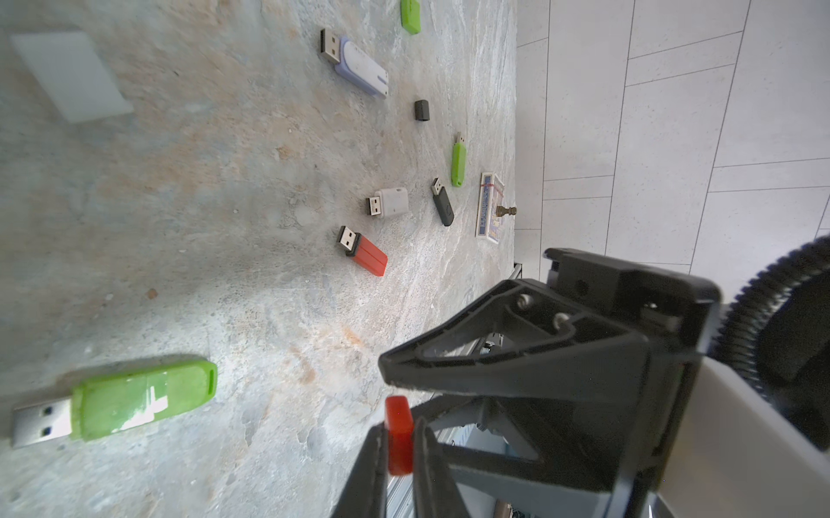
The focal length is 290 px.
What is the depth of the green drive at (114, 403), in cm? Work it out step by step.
Real size ≈ 1.9 cm
Edge pixels: (105, 374), (122, 430)
Size in the image = √((122 - 105)² + (430 - 374)²) = 59 px
Distance from the camera = focal length · real size / size in the image = 290 · 1.9 / 59 = 9.3 cm
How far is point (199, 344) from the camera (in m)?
0.125
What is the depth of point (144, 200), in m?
0.105
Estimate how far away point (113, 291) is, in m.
0.100
